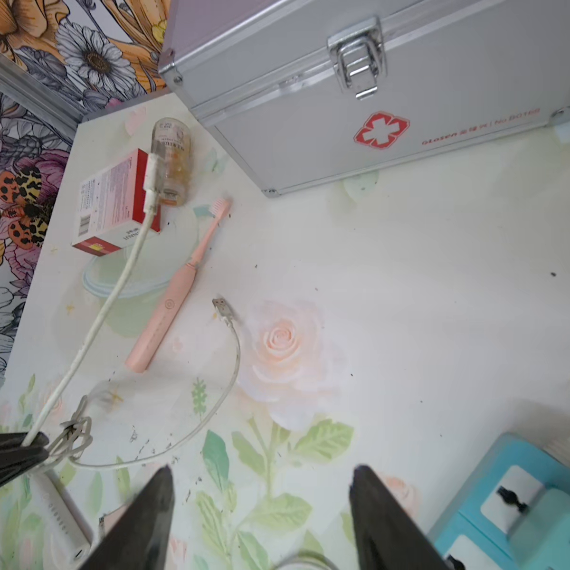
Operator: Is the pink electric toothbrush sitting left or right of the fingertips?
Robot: left
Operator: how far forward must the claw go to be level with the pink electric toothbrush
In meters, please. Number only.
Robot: 0.282
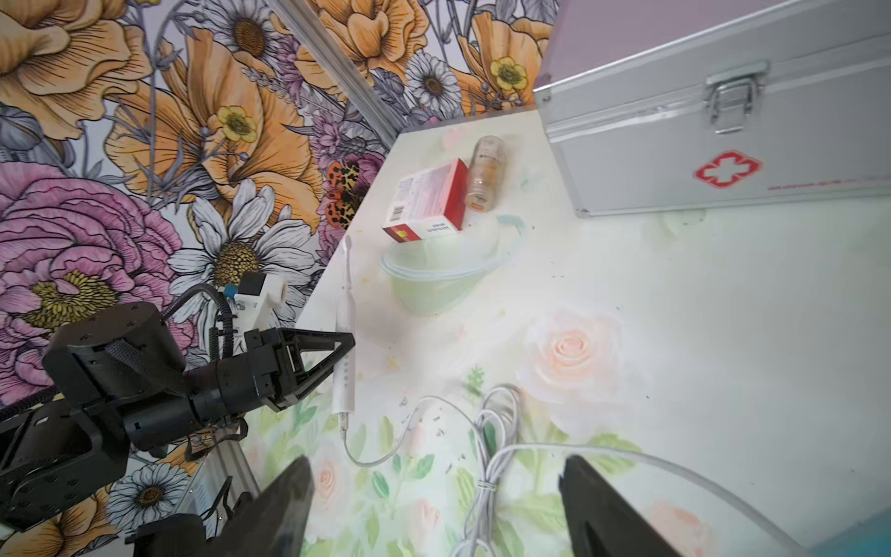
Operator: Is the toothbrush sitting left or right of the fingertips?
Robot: left
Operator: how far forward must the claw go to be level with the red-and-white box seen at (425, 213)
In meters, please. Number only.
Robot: 0.414
